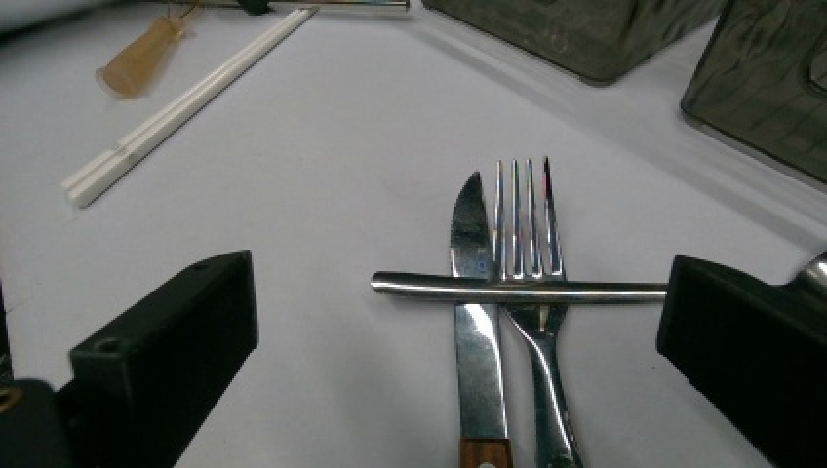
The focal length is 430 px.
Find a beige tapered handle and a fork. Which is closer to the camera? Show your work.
Beige tapered handle: pixel (125, 77), depth ~ 25.2 cm
Fork: pixel (535, 318), depth ~ 13.4 cm
Depths: 13.4 < 25.2
Answer: fork
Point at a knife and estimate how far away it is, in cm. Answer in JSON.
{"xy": [484, 428], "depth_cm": 11.5}
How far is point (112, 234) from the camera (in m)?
0.185
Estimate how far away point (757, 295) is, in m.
0.070
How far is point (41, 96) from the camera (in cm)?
27.0
